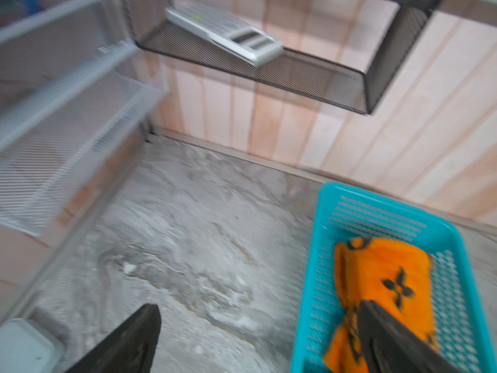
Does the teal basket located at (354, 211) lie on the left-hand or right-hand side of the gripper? Right.
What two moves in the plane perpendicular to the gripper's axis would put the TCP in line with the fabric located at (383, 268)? 7.4 inches to the right; 6.4 inches down.
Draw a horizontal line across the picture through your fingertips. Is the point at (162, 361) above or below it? Below.
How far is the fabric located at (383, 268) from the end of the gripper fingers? 11.9 inches.
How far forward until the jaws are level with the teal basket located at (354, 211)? 11.1 inches.
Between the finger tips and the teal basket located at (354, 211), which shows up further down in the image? The finger tips.
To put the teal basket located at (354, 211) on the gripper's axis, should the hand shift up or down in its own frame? Down.
